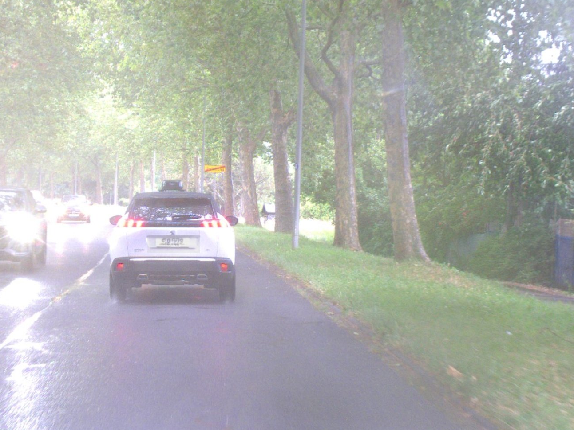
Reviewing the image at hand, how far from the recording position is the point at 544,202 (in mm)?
46952

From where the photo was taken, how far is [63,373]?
491 inches

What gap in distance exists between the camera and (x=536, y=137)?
41812mm

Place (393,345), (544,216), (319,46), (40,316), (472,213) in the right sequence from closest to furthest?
1. (393,345)
2. (40,316)
3. (319,46)
4. (544,216)
5. (472,213)

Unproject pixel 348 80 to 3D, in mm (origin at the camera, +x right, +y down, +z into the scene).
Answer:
(1704, -3714, 42122)

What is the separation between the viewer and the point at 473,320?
52.1 ft

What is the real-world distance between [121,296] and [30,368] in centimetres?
767

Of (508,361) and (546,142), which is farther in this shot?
(546,142)

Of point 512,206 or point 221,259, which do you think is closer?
point 221,259

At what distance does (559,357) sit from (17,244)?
18.0m

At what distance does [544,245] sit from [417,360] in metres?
30.6

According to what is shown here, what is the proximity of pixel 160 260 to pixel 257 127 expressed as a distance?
52.5 m

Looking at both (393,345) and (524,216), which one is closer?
(393,345)

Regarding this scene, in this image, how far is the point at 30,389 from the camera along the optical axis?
37.2 ft

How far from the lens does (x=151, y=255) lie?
2016cm

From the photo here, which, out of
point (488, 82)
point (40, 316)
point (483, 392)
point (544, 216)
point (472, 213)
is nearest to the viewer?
point (483, 392)

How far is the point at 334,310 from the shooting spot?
1943cm

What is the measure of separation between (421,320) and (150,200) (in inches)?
221

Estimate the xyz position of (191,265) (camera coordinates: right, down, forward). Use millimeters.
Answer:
(-1262, 663, 20120)

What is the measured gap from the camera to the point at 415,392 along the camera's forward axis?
37.6ft

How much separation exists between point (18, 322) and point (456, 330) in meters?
5.02

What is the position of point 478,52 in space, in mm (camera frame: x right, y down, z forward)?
(4671, -3947, 37354)

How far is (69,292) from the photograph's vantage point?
72.7 ft
